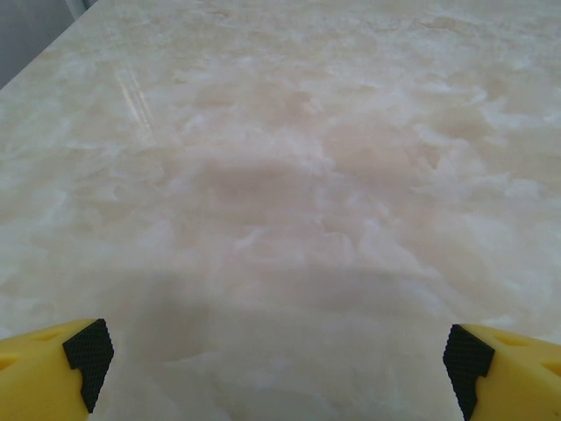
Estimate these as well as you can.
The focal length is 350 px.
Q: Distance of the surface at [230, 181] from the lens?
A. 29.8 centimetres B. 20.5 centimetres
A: B. 20.5 centimetres
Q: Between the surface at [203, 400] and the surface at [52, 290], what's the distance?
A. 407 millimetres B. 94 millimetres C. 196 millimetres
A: B. 94 millimetres
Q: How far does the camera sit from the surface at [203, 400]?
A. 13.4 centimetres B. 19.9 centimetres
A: A. 13.4 centimetres
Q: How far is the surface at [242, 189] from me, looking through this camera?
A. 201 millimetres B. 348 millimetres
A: A. 201 millimetres
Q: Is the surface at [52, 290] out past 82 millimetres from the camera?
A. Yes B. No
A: A. Yes
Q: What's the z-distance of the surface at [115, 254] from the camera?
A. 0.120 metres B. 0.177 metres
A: B. 0.177 metres
